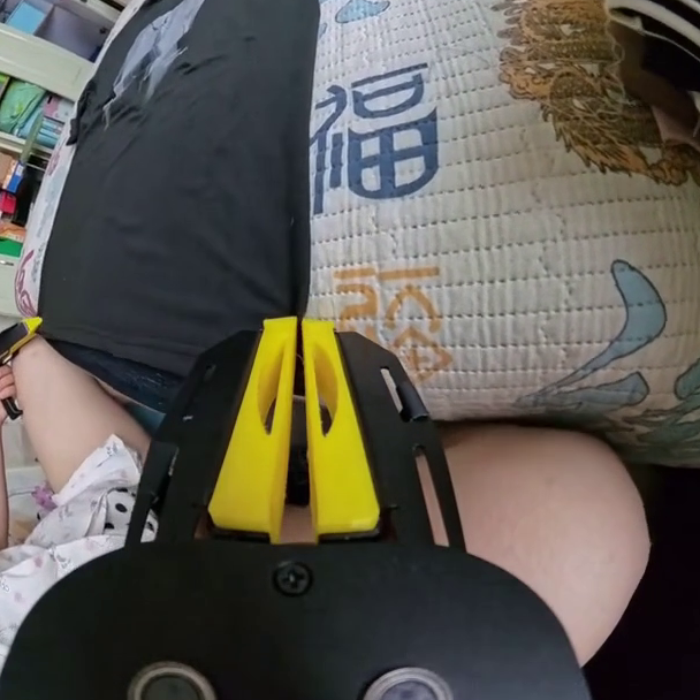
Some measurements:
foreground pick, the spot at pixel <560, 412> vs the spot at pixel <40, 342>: The spot at pixel <560, 412>
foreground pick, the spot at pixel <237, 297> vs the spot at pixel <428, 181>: The spot at pixel <428, 181>
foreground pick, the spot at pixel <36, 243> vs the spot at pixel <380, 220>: The spot at pixel <380, 220>
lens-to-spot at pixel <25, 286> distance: 0.525 metres
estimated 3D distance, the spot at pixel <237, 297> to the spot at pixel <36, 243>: 0.774 metres
